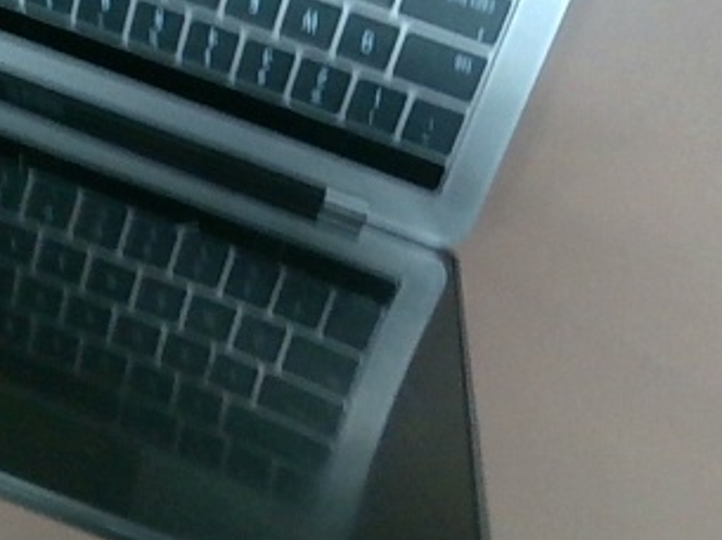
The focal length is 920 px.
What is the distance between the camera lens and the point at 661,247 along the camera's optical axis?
1.009 ft

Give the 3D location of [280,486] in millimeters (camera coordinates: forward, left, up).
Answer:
(148, 13, -35)

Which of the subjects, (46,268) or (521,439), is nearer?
(46,268)

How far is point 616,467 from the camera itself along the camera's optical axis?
1.114 ft

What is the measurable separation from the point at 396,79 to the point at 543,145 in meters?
0.052

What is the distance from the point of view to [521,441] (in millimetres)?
340

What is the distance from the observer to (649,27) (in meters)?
0.282

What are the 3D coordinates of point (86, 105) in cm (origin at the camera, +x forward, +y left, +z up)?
(30.0, 9.2, 5.5)

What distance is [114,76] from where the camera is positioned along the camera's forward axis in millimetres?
294

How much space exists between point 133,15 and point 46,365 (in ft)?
0.529

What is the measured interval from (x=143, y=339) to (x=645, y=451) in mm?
217

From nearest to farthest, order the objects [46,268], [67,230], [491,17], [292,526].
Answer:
[292,526] → [46,268] → [67,230] → [491,17]

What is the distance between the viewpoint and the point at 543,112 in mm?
295

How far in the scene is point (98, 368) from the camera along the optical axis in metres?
0.166

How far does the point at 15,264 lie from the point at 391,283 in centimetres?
10.7

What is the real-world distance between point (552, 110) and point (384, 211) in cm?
6.2

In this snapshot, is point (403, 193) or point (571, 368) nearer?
point (403, 193)

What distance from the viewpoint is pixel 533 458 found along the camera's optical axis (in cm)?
34.2

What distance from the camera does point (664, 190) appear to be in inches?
11.83

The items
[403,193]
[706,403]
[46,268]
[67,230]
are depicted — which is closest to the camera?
[46,268]

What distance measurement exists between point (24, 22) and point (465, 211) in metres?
0.157

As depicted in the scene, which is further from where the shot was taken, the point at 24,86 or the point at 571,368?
the point at 571,368

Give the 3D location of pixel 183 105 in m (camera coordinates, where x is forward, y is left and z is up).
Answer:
(0.296, 0.058, 0.054)
